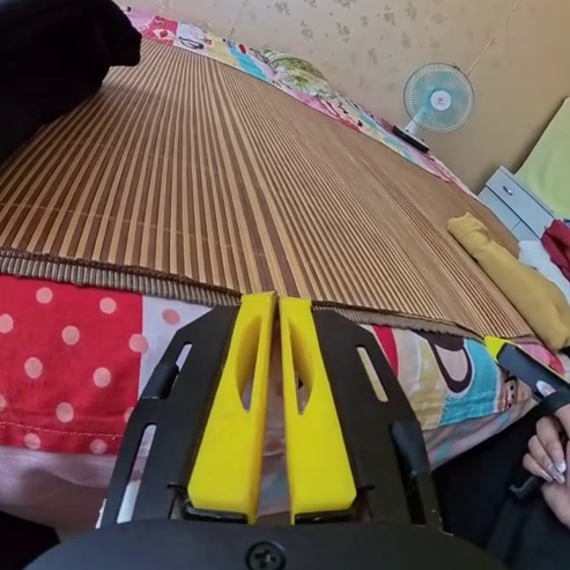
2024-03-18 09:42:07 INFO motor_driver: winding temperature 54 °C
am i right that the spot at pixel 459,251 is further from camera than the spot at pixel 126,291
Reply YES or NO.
YES.
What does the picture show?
A gripper with two fingers faces a bed covered by a slatted mat, with a small fan, some folded clothes and a person's hand also in view.
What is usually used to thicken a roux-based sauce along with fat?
Flour
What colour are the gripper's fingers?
Bright yellow
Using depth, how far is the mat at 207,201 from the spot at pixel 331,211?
19.2 cm.
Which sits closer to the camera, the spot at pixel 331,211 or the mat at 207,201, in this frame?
The mat at 207,201.
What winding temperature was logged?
The logged winding temperature was 54 °C.
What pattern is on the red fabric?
Dots
